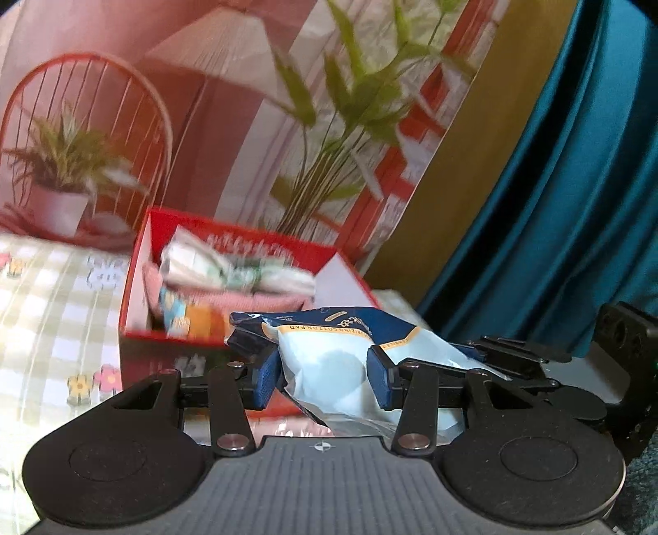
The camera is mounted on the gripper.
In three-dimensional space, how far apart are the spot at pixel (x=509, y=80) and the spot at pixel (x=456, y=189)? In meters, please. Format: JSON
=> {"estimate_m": 0.340}
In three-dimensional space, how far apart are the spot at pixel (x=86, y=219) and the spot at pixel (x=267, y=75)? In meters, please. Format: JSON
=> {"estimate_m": 0.408}
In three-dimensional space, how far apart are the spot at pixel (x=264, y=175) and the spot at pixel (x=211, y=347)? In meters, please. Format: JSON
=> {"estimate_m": 0.403}
